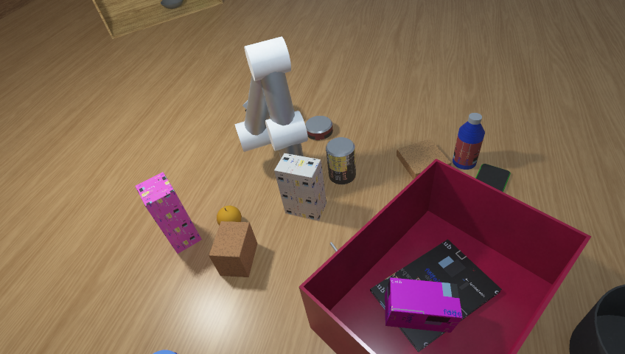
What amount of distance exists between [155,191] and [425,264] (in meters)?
0.60

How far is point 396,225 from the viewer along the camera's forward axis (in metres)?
0.81

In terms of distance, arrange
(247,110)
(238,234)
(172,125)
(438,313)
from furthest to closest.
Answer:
(172,125) > (247,110) > (238,234) > (438,313)

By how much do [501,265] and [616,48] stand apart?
104.5 centimetres

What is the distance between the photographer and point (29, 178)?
117.3cm

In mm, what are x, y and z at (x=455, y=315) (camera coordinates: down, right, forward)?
(239, 246, 650)

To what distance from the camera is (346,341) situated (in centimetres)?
60.6

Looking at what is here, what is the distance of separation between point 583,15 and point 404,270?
138.9 centimetres

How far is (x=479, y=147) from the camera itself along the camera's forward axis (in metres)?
0.95

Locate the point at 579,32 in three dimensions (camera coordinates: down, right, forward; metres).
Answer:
(-0.541, 0.998, 1.407)

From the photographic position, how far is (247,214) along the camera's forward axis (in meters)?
0.97

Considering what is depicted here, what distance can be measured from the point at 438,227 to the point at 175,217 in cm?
60.1

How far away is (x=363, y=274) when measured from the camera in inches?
31.82

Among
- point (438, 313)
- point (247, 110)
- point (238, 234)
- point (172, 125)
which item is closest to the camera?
point (438, 313)

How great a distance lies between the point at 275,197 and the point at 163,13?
4.894 feet

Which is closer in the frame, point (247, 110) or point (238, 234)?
point (238, 234)

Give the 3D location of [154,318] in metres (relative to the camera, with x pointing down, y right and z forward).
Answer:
(0.301, -0.337, 0.803)

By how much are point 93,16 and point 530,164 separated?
7.385 feet

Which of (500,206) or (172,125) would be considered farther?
(172,125)

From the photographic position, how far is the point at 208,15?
1905 millimetres

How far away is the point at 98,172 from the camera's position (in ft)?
3.78

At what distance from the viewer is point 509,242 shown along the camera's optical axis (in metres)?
0.77
